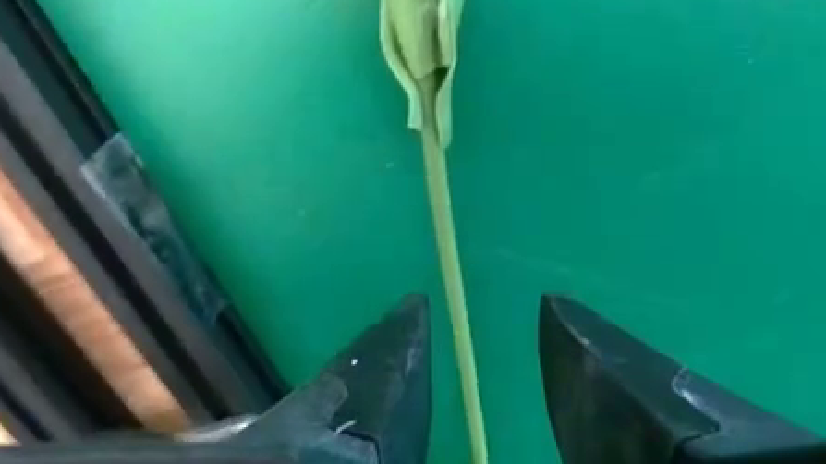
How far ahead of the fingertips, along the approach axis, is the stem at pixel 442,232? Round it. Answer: 5cm
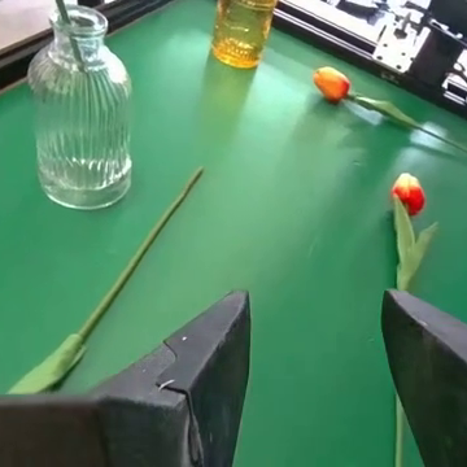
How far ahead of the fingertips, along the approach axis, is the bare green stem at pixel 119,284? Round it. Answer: 15cm
